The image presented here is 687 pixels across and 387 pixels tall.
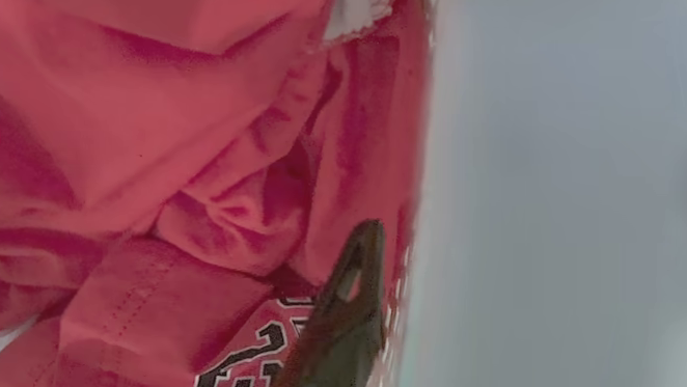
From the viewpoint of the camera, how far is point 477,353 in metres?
0.216

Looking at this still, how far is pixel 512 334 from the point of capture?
0.681 ft

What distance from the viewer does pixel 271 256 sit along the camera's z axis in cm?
18.8

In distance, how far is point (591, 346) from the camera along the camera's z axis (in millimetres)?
199

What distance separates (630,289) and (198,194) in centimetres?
15.9

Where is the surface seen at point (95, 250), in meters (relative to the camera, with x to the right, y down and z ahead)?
(-0.089, 0.020, 0.196)

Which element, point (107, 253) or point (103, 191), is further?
point (107, 253)

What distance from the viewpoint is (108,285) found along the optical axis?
188mm

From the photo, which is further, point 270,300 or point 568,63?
point 270,300

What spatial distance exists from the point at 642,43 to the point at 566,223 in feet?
0.226

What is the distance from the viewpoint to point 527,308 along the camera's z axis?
0.201 m

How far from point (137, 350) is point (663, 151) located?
19.3 centimetres

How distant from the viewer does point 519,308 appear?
203mm

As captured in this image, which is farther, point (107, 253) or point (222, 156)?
point (107, 253)

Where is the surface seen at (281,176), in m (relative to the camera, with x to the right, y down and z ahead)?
(-0.021, -0.006, 0.182)

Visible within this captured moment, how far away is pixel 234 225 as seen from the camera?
18.3 cm

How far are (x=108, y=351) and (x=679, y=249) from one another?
20.4 centimetres

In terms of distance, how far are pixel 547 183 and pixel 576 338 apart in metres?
0.067

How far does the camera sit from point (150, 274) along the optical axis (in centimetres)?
19.0

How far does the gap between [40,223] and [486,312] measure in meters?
0.165

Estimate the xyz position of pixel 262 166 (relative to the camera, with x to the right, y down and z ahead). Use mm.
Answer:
(-26, -9, 170)
